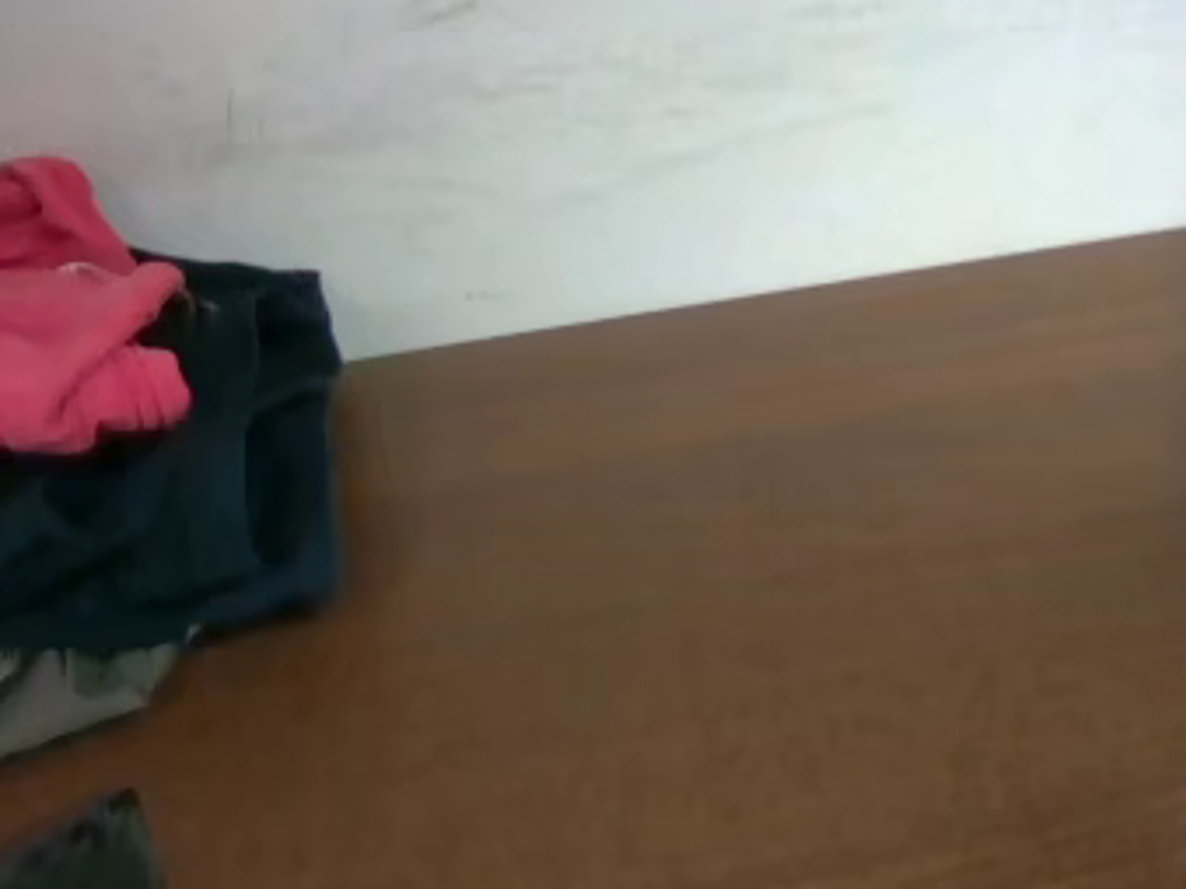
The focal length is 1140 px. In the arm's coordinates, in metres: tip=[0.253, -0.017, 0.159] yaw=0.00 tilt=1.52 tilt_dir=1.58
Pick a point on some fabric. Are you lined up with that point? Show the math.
Fabric: pixel (159, 537)
Going straight down, the gripper lands: below the picture
Offset right in the picture ≈ -0.200 m
Offset up in the picture ≈ 0.244 m
Picture right, in the arm's axes = (cos(yaw), sin(yaw)) = (cos(0.00), sin(0.00)) = (1.000, 0.000)
Picture up, in the arm's axes = (-sin(yaw), cos(yaw)) = (0.000, 1.000)
Move = offset right · picture right + offset up · picture up = -0.200 · (1.000, 0.000) + 0.244 · (0.000, 1.000) = (-0.200, 0.244) m
New position = tip + move = (0.253, -0.017) + (-0.200, 0.244) = (0.053, 0.227) m
Distance to move = √((-0.200)² + 0.244²) = 0.315 m
Lined up (within 0.02 m)? 0.315 ≥ 0.02, so no
